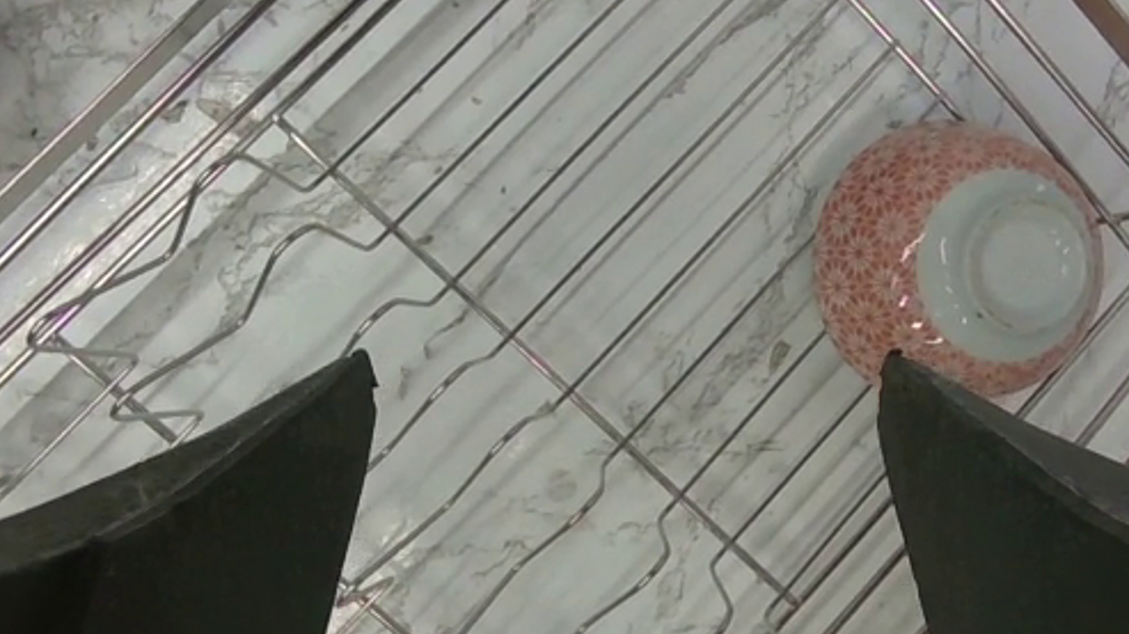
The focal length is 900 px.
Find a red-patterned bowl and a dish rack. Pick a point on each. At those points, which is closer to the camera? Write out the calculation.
Red-patterned bowl: at (956, 234), depth ≈ 31.2 cm
Dish rack: at (509, 124), depth ≈ 36.1 cm
Comparison: 31.2 < 36.1
Answer: red-patterned bowl
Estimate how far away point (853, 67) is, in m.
0.387
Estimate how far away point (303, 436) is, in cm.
11.8
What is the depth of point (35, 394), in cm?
33.2
